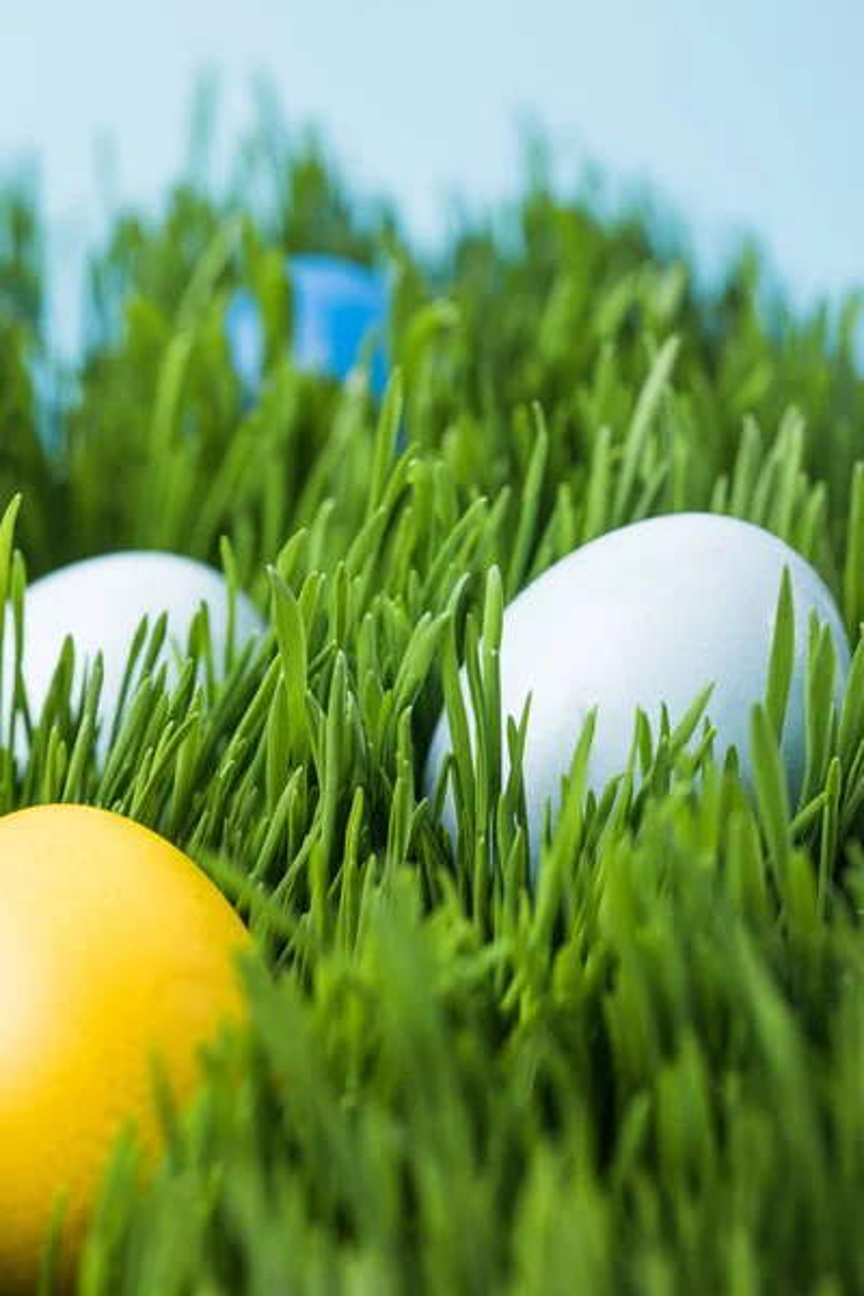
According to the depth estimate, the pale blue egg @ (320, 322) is 63.3 centimetres from the camera.
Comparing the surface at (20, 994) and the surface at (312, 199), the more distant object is the surface at (312, 199).
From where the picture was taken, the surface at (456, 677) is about 39.7 centimetres away.
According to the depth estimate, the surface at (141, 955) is 37.0 centimetres from the camera.
